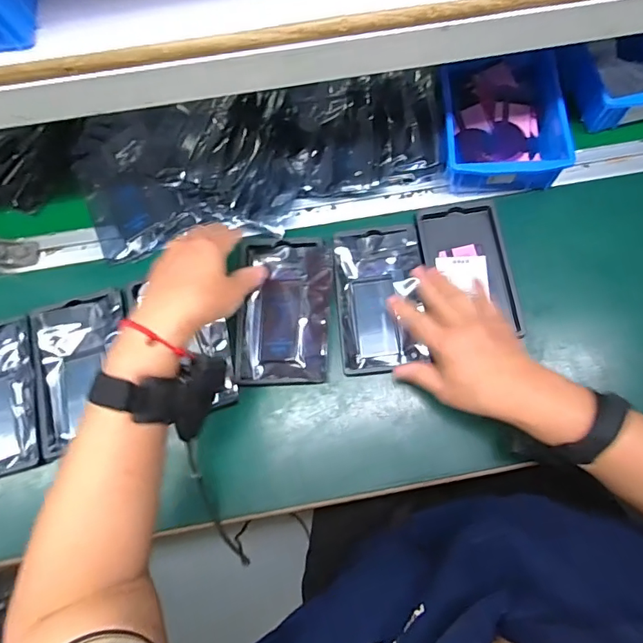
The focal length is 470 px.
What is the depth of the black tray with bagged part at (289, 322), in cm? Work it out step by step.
Edge pixels: (288, 241), (279, 385)
Physical size ≈ 15.5 cm
Size in the image = √((288 - 279)² + (385 - 241)²) = 144 px
Distance = focal length · physical size / size in the image = 470 · 15.5 / 144 = 50.6 cm
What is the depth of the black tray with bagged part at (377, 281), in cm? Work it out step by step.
Edge pixels: (375, 229), (387, 372)
Physical size ≈ 15.5 cm
Size in the image = √((387 - 375)² + (372 - 229)²) = 144 px
Distance = focal length · physical size / size in the image = 470 · 15.5 / 144 = 50.6 cm
